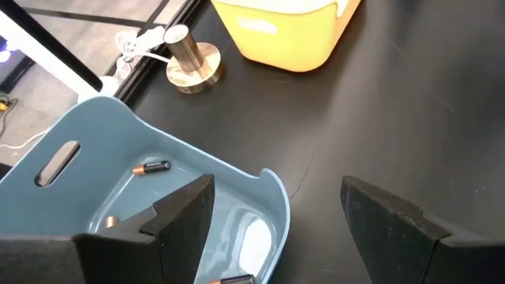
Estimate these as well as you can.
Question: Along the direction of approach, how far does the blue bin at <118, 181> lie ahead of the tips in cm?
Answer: 23.9 centimeters

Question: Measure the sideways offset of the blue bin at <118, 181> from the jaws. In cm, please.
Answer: left 21.3 centimeters

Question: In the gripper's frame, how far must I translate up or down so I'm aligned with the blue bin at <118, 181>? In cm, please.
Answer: down 12.5 centimeters

